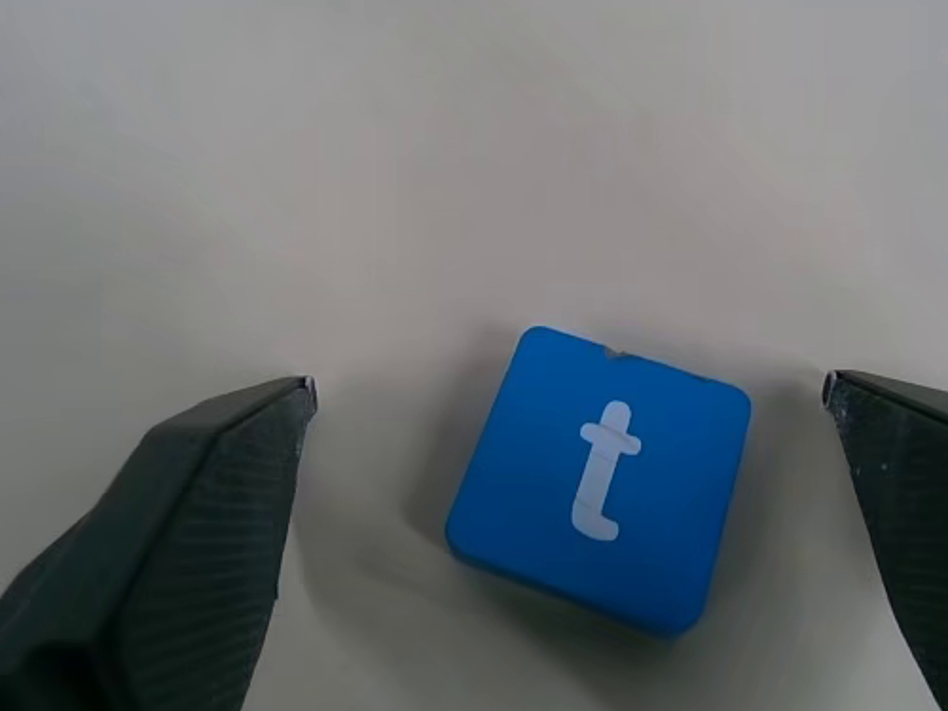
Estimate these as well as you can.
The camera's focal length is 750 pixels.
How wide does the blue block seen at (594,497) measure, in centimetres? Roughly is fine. roughly 3 cm
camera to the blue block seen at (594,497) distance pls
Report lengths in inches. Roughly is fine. roughly 4 in
